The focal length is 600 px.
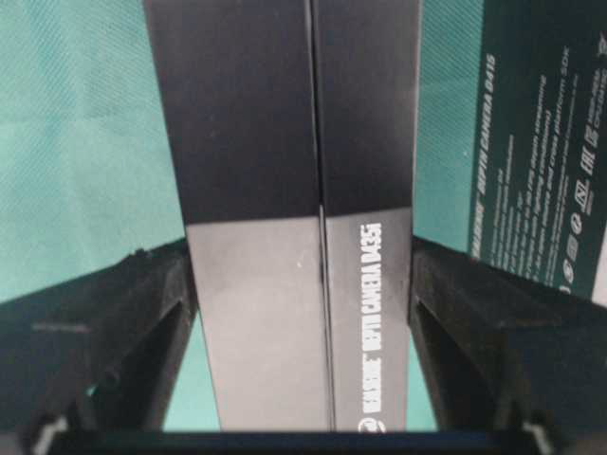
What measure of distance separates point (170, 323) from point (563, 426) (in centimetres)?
9.1

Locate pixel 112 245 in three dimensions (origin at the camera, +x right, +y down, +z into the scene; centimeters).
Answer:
(-6.9, 0.9, 22.8)

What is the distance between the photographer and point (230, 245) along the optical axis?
5.29 inches

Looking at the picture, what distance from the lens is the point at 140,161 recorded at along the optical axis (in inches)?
8.36

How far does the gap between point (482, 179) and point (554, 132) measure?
0.058m

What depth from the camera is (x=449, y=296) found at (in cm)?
12.6

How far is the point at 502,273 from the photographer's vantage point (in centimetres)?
12.1

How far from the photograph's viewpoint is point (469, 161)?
22.9cm

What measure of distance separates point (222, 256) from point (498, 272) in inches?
2.32

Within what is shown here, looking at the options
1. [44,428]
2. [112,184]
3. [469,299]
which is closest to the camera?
[44,428]

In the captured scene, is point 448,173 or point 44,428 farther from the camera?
point 448,173

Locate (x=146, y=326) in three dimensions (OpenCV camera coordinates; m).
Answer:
(-0.032, 0.023, 0.132)

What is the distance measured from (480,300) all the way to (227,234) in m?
0.055

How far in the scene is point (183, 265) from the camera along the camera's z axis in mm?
145

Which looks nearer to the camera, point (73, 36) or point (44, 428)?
point (44, 428)

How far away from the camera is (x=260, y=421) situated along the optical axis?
15.8 centimetres

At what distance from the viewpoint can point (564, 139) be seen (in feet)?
0.517

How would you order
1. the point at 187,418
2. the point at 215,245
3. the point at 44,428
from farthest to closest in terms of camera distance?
the point at 187,418 > the point at 215,245 > the point at 44,428

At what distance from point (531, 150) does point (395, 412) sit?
0.086m

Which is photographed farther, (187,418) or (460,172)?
(187,418)

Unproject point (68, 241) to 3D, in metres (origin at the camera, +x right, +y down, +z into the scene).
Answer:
(-0.084, 0.007, 0.225)

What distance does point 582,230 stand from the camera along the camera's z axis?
154 mm

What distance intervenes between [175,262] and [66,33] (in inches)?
3.58
